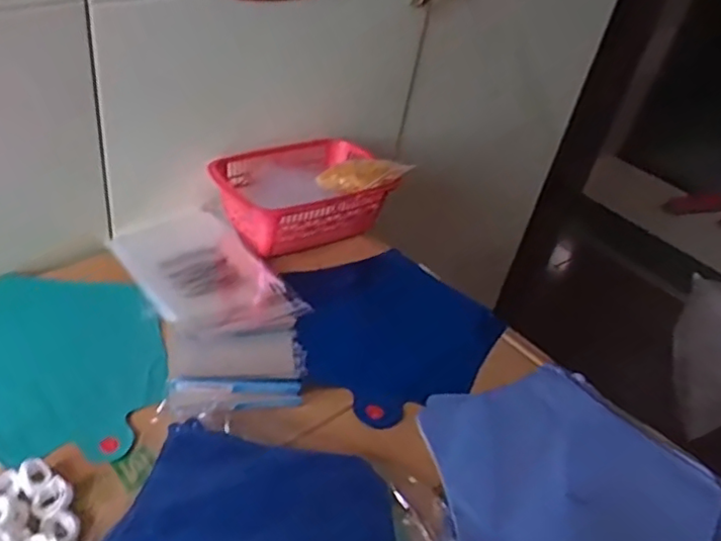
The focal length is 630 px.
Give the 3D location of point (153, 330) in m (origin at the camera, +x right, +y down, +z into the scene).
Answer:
(-0.207, 0.059, 0.607)

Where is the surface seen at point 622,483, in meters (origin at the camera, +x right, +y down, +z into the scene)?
(0.220, 0.183, 0.580)

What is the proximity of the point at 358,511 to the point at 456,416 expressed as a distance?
0.489 ft

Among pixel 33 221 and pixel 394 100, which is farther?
pixel 394 100

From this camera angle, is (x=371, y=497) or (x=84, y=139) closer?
(x=371, y=497)

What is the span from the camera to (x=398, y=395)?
87.5 centimetres

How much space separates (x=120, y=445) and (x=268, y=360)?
0.520ft

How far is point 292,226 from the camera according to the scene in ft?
2.35

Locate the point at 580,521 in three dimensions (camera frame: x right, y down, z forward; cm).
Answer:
(17.3, 20.2, 53.9)

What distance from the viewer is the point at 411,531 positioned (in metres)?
0.49

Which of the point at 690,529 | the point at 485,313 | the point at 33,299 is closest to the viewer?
the point at 690,529

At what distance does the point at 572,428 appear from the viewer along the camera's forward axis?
0.61m

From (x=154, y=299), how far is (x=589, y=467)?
439 mm

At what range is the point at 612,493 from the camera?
567mm

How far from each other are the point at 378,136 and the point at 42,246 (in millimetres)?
539

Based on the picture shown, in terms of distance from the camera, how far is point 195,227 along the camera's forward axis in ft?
2.60

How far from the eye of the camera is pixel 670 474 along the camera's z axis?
1.984 ft

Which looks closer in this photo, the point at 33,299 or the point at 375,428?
the point at 375,428

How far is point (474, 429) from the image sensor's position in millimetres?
581

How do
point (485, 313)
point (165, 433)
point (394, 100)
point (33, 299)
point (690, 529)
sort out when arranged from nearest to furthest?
point (165, 433), point (690, 529), point (33, 299), point (485, 313), point (394, 100)

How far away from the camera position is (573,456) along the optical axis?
58.9 centimetres

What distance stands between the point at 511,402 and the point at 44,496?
41.0 centimetres

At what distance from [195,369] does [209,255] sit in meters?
0.18
